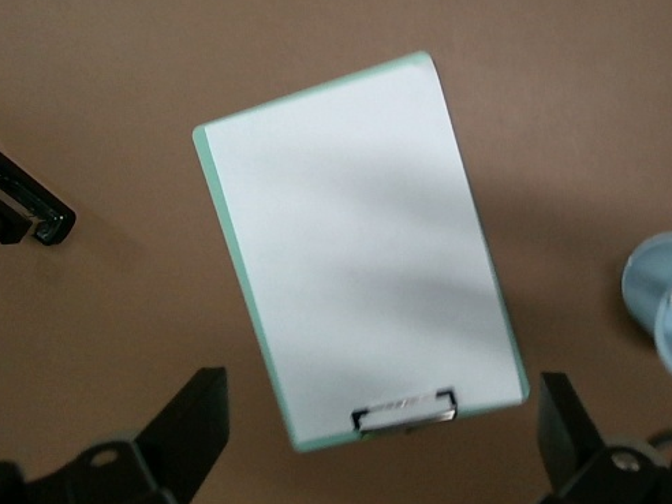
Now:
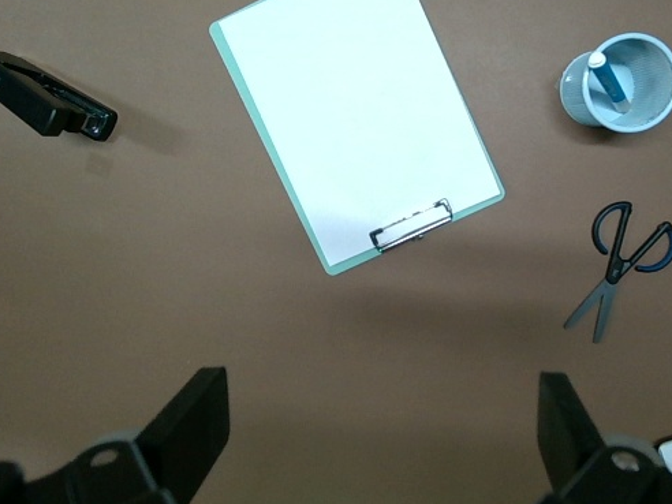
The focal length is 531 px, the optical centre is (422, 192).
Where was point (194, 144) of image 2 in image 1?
[158, 266]
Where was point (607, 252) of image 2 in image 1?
hidden
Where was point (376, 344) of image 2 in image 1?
out of view
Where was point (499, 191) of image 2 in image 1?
[521, 394]
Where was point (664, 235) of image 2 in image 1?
out of view
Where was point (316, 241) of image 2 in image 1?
[286, 407]
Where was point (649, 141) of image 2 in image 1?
out of view
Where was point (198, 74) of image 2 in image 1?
[173, 184]
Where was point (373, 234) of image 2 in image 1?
[356, 415]
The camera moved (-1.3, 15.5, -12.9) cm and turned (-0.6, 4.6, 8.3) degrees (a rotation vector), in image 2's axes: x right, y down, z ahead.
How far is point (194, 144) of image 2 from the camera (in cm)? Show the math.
In image 1: (158, 266)
Lens distortion: small
Without the rotation = (158, 266) rotated by (0.6, -4.6, -8.3) degrees = (117, 306)
Parallax in y = 306 - 144 = 162 px
Pixels from centre = 306 - 192 = 114 px
Depth = (focal length · move down - pixels from centre · move ahead) / parallax = (531 · 15.5 - 114 · (-12.9)) / 162 = (8230.5 - (-1470.6)) / 162 = 9701.1 / 162 = 59.9 cm
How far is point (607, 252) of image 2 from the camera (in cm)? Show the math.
In image 1: hidden, so can't triangulate
Depth ≈ 59.0 cm
